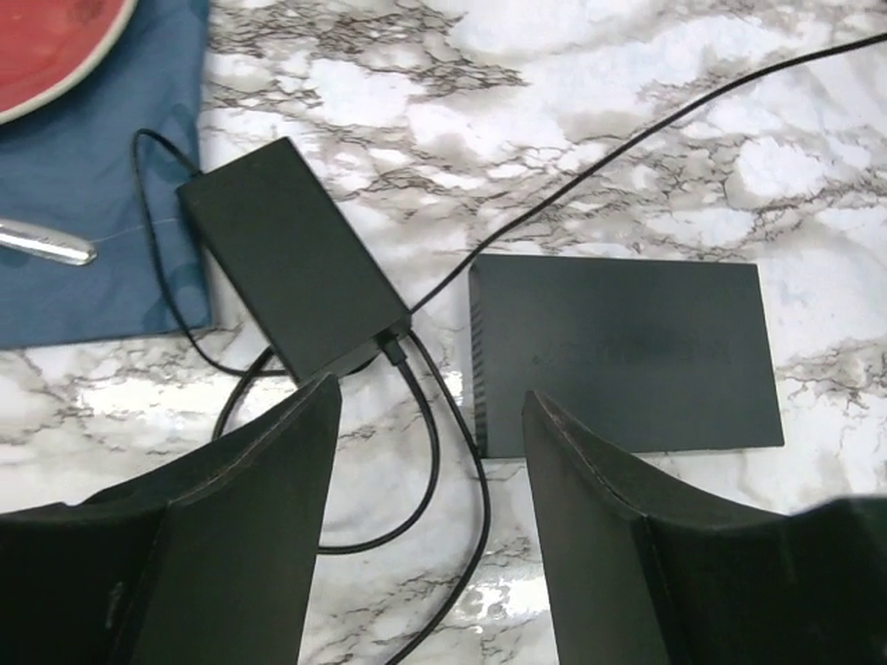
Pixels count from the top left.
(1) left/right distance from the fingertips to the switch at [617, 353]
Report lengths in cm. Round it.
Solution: right by 9
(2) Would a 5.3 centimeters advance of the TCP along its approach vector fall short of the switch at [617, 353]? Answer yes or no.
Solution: yes
